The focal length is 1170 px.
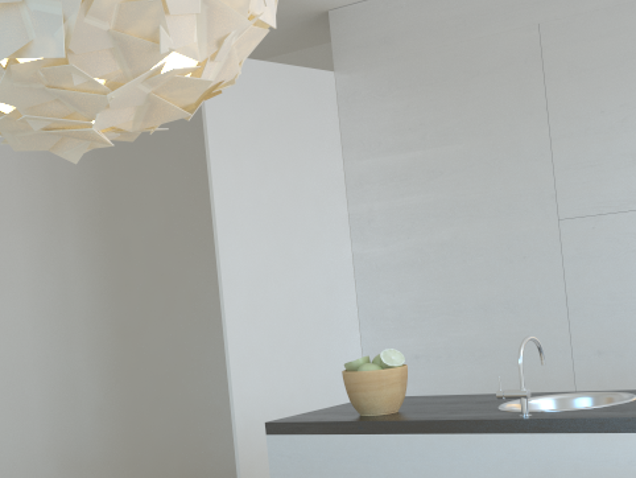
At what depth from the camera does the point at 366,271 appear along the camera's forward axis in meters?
5.63

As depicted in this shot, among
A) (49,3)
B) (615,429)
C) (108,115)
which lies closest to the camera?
(49,3)

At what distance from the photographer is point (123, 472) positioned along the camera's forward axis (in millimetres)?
6157

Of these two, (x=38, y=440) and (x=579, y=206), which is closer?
(x=579, y=206)

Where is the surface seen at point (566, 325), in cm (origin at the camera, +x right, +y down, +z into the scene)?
(107, 37, 500)

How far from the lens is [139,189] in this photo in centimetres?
647

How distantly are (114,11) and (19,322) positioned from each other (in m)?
4.46

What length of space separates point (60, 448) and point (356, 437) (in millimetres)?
2792

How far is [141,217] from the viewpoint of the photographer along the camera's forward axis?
6465mm

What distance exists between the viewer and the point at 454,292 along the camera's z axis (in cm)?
534

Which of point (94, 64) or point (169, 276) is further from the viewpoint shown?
point (169, 276)

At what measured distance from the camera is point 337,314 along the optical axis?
553 cm

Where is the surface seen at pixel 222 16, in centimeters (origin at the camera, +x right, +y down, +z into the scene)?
(-13, -30, 159)

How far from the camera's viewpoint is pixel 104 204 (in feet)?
20.5

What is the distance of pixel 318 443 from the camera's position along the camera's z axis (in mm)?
3561

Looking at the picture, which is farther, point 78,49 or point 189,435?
point 189,435

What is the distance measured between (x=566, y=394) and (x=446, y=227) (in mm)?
1831

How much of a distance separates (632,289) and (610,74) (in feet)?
2.95

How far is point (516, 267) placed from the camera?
5143 millimetres

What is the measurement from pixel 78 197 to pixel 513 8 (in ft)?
8.07

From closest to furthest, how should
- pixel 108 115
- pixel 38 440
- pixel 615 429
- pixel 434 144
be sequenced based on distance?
pixel 108 115, pixel 615 429, pixel 434 144, pixel 38 440

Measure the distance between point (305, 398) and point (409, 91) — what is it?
1.50 m

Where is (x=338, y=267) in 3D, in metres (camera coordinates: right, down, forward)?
(0.10, 0.14, 5.57)
